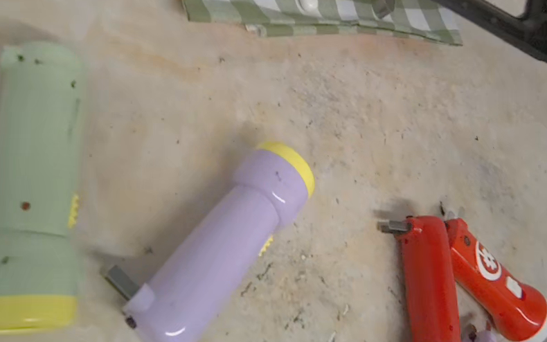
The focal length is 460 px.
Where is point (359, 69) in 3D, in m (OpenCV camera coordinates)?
(0.075, -0.082, 0.390)

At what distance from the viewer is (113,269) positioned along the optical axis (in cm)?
22.8

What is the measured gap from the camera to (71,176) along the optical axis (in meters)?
0.212

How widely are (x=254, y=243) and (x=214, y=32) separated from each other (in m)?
0.138

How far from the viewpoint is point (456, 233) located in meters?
0.374

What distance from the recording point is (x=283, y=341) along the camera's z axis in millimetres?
295

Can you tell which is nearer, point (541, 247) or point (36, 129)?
point (36, 129)

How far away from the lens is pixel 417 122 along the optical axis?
42.1cm

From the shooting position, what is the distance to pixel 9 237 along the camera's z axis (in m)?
0.188

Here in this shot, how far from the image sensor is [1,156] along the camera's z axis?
198 mm

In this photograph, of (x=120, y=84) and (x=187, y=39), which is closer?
(x=120, y=84)

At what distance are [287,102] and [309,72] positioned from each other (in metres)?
0.036

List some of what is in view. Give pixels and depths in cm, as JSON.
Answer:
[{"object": "purple flashlight", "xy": [221, 244], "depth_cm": 24.6}, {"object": "red flashlight", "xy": [430, 302], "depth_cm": 33.8}, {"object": "green flashlight", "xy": [21, 187], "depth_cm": 19.6}]

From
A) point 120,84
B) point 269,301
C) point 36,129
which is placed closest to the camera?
point 36,129

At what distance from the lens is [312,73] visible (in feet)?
1.172

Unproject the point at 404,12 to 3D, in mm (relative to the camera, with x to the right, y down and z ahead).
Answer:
(128, -145, 433)

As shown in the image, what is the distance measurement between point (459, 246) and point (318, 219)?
0.124 meters

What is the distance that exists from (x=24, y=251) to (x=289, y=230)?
0.165 m
